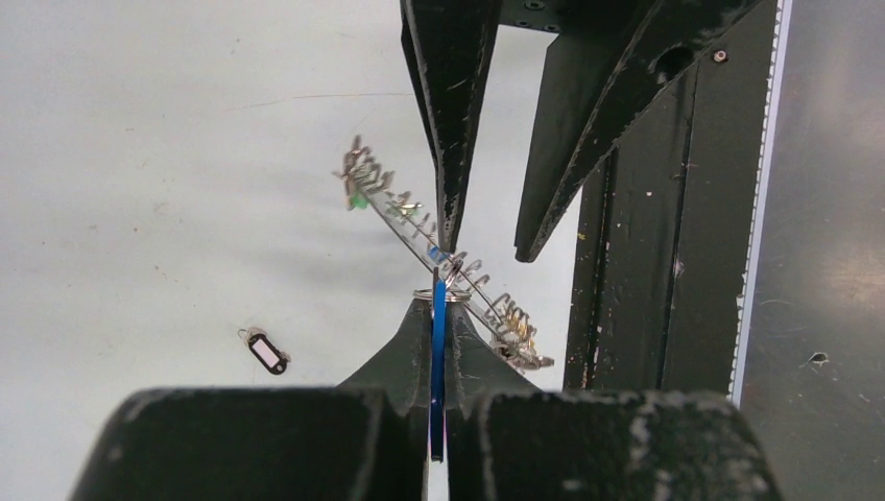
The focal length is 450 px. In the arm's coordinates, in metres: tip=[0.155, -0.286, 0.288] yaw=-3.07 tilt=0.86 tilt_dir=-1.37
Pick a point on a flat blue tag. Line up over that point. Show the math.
Flat blue tag: at (437, 355)
Where the gripper would land: (487, 264)
Offset right in the image ≈ 0.008 m (measured parallel to the ground, though from here the point appears left of the landing spot)
Offset up in the image ≈ -0.003 m
Image right, in the arm's axes = (cos(yaw), sin(yaw)) = (cos(-3.07), sin(-3.07)) = (-0.997, -0.072)
Image up, in the arm's axes = (-sin(yaw), cos(yaw)) = (0.072, -0.997)
Move = offset right * image right + offset up * image up = 0.008 * (-0.997, -0.072) + (-0.003) * (0.072, -0.997) = (-0.008, 0.002) m
Target = tip + move = (0.155, -0.286) + (-0.008, 0.002) = (0.147, -0.284) m
Distance to move = sqrt((-0.008)^2 + 0.002^2) = 0.008 m
Lined up to begin with (within 0.02 m)? 0.008 < 0.02, so yes
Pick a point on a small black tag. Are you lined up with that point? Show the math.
Small black tag: at (266, 353)
Where the gripper would land: (487, 264)
Offset right in the image ≈ -0.223 m
Offset up in the image ≈ -0.091 m
Image right, in the arm's axes = (cos(yaw), sin(yaw)) = (cos(-3.07), sin(-3.07)) = (-0.997, -0.072)
Image up, in the arm's axes = (-sin(yaw), cos(yaw)) = (0.072, -0.997)
Move = offset right * image right + offset up * image up = -0.223 * (-0.997, -0.072) + (-0.091) * (0.072, -0.997) = (0.216, 0.107) m
Target = tip + move = (0.155, -0.286) + (0.216, 0.107) = (0.371, -0.179) m
Distance to move = sqrt(0.216^2 + 0.107^2) = 0.241 m
Lined up (within 0.02 m)? 0.241 >= 0.02, so no
